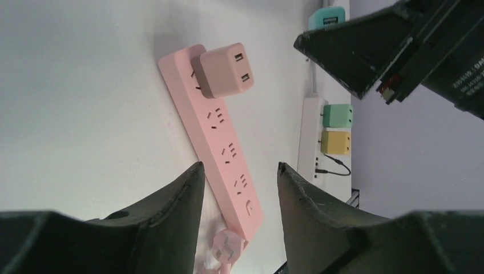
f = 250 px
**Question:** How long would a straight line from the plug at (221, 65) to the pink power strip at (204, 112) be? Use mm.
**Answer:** 50 millimeters

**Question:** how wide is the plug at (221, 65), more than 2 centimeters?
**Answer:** Yes

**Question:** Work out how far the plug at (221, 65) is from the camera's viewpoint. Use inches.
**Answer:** 8.3 inches

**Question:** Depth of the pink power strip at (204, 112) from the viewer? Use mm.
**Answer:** 238 millimeters

